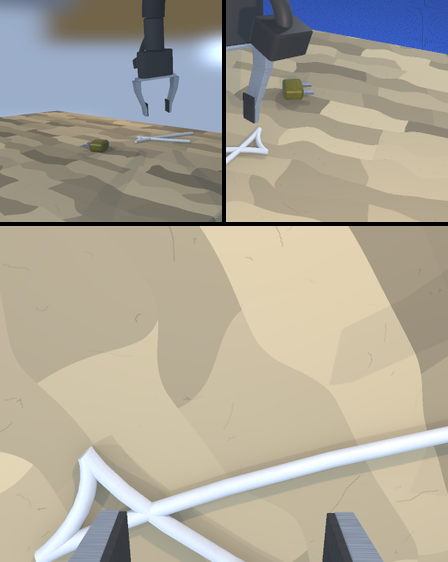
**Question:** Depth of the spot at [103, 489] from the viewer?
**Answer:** The depth is 0.18 meters.

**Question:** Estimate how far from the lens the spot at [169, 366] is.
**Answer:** Approximately 0.17 meters.

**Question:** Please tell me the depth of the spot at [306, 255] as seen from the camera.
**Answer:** Its depth is about 0.17 meters.

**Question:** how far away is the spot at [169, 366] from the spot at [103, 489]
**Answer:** My estimate is 0.06 meters.

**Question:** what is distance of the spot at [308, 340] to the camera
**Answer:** The depth is 0.17 meters.

